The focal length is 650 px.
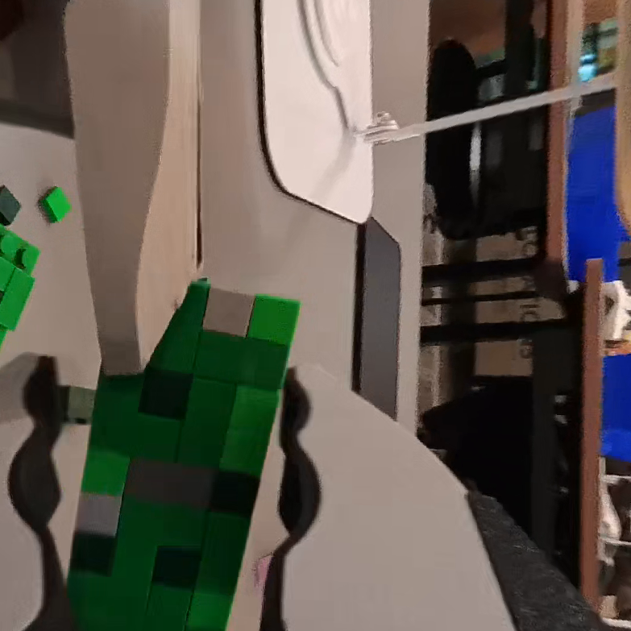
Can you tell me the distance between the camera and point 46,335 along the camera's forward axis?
189mm

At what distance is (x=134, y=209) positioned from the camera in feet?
0.288

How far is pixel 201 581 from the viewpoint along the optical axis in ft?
0.373

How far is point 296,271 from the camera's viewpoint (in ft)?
1.234

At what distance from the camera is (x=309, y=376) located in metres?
0.119

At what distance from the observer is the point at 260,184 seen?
0.339 metres

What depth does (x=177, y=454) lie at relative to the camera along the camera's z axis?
111 mm

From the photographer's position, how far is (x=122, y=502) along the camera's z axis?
110 millimetres
